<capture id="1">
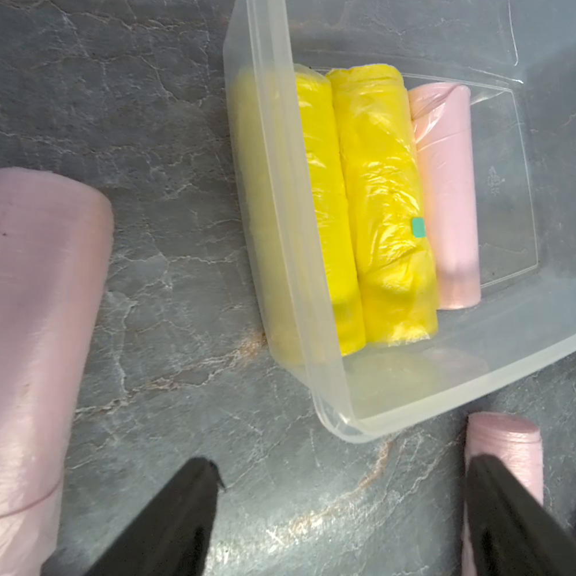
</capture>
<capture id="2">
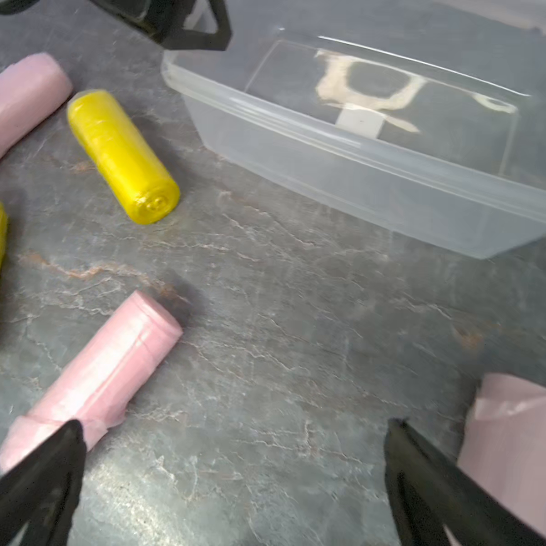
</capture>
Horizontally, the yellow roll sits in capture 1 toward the right.
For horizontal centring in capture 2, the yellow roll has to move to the right.
